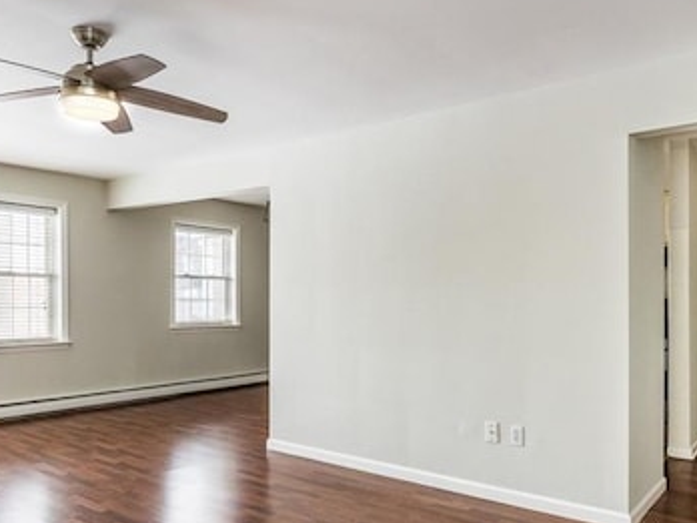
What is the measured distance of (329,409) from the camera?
4.59 meters

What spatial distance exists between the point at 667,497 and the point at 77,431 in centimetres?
495

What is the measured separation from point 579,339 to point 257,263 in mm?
6102

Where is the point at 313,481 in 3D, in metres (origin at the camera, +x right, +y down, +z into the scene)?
(-0.24, 1.51, 4.06)

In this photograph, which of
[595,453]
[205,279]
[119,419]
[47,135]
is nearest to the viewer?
[595,453]

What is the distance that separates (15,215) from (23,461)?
283cm

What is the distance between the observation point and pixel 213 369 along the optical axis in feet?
26.9

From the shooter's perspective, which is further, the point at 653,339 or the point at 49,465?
the point at 49,465

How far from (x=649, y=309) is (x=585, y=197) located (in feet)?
2.70

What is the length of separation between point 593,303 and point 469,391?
964 mm

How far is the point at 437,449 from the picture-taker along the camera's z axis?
3967mm

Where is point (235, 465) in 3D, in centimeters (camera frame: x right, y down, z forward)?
(-85, 154, 449)

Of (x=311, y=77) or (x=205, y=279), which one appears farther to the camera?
(x=205, y=279)

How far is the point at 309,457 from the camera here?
4.65m

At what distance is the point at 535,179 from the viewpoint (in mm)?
3654

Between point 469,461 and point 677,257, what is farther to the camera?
point 677,257

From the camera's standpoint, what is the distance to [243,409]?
6771 millimetres

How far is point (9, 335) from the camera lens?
20.5 feet

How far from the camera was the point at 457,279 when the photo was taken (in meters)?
3.95

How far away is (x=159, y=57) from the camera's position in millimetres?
3298

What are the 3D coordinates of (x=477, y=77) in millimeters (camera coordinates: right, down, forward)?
(737, -1034, 3555)

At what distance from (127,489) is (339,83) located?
2907 millimetres

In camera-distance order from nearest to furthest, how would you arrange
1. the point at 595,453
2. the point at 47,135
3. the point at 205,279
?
the point at 595,453, the point at 47,135, the point at 205,279
